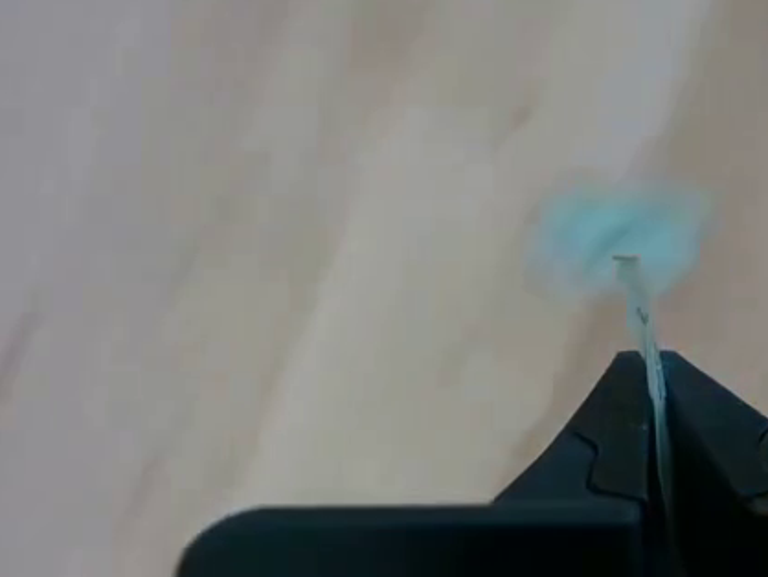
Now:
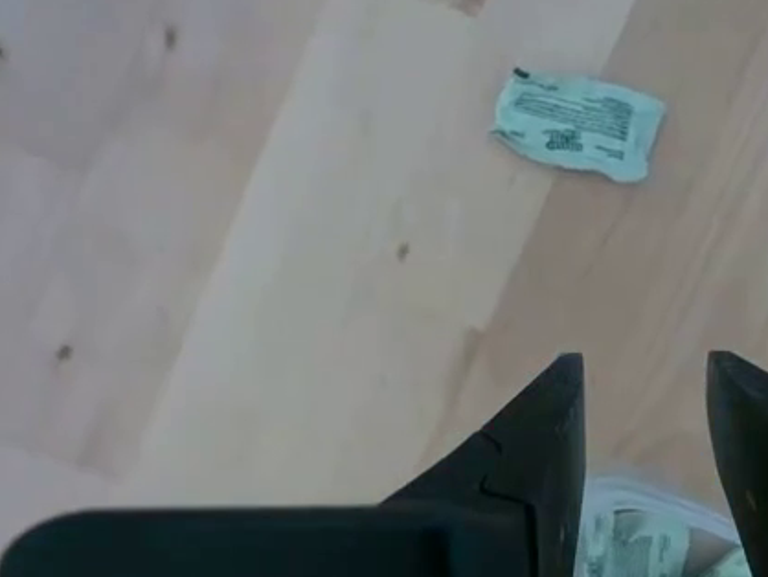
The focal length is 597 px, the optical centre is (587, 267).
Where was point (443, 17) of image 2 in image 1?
[470, 165]
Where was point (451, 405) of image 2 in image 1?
hidden
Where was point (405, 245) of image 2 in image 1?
[445, 377]
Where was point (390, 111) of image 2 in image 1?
[426, 254]
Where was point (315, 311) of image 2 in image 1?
[364, 447]
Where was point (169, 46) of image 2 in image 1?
[225, 213]
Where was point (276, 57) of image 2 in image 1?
[320, 215]
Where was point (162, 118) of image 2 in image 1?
[219, 278]
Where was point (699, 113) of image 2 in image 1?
[710, 230]
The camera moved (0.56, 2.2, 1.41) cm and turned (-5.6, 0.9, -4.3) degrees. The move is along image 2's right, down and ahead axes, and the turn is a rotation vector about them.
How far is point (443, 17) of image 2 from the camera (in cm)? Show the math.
Same point in image 1: (470, 165)
Lens distortion: small
Corrected for the turn = (470, 165) rotated by (5.6, -0.9, 4.3) degrees = (468, 94)
Shift in y = 94 - 17 = 77 px
Pixels from centre = 94 - 267 = -173 px
Depth = (focal length * move down - pixels from centre * move ahead) / shift = (597 * 2.2 - (-173) * 1.41) / 77 = (1313.4 - (-243.93)) / 77 = 1557.33 / 77 = 20.2 cm
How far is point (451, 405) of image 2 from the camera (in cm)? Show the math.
Same point in image 1: hidden, so can't triangulate
Depth by eye ≈ 20.7 cm
